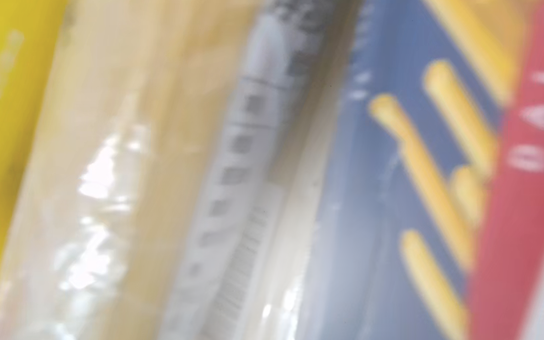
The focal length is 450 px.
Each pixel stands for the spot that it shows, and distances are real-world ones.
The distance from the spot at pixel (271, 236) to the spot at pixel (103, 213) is 3.0 cm.
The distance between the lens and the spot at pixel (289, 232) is 9.4 cm.
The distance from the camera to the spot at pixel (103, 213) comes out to 8.0 cm.
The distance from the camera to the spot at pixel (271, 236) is 9.6 cm.
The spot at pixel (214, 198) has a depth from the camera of 7.9 cm.
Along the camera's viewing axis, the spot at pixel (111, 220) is 8.0 cm out.
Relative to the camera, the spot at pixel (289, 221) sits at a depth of 9.4 cm.
